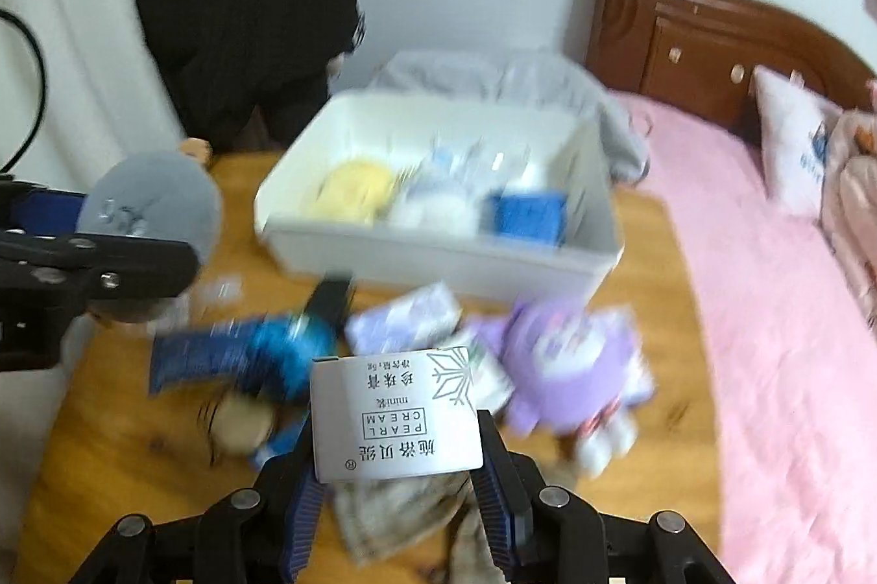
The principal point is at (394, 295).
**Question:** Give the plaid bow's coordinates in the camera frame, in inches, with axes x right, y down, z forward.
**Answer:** (0.2, 5.2, 9.6)

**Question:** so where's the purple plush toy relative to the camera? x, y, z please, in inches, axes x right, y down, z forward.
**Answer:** (4.2, 1.5, 9.7)

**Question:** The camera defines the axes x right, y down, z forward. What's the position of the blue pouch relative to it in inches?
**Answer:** (-3.7, 0.9, 11.7)

